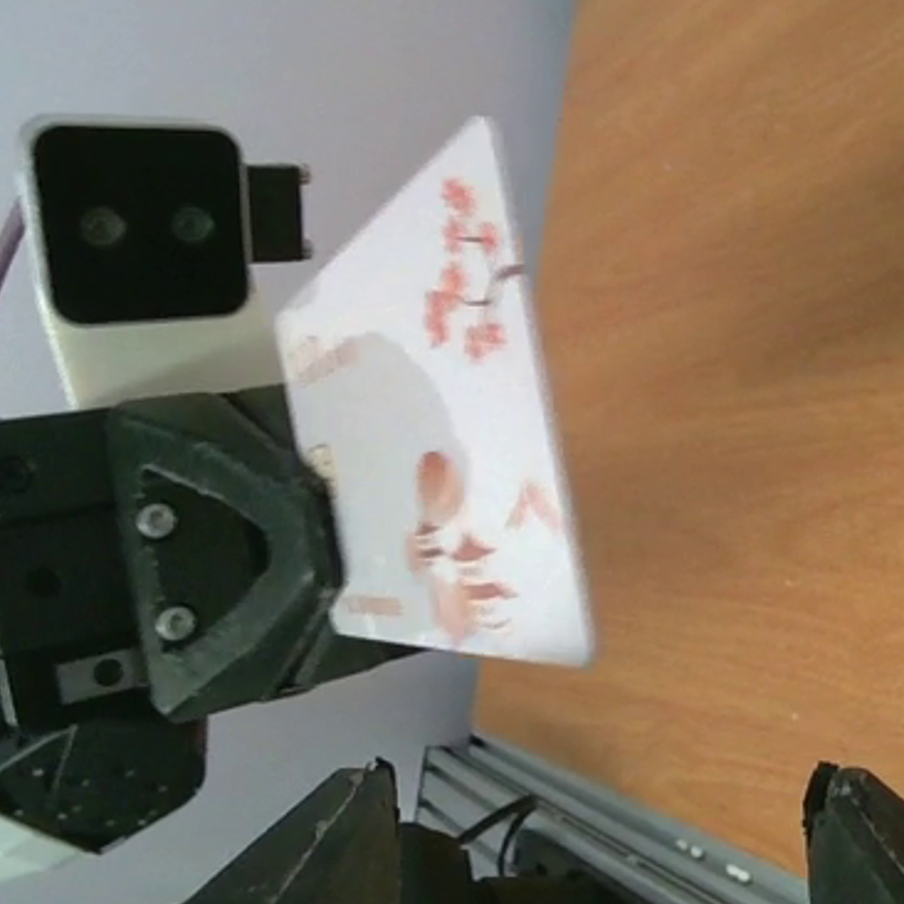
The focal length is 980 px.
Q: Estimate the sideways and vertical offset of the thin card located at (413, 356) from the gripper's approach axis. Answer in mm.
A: left: 22, up: 35
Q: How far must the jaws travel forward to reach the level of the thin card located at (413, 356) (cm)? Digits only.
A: 3.8
